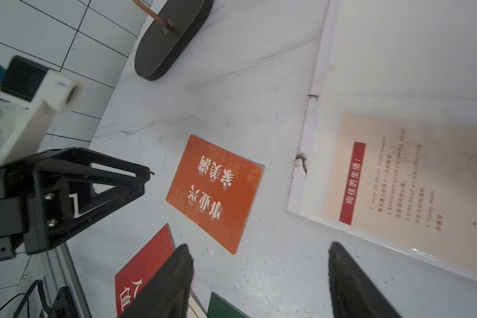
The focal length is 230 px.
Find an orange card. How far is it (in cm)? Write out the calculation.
Position in the image: (216, 181)
Edges: (200, 226), (229, 152)
Apparent size = √((229 - 200)² + (226 - 152)²) = 79 px
Actual size ≈ 9.9 cm
Depth = focal length × actual size / apparent size = 230 × 9.9 / 79 = 28.8 cm
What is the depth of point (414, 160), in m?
0.190
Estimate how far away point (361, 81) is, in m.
0.231
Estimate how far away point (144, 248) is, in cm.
34.6
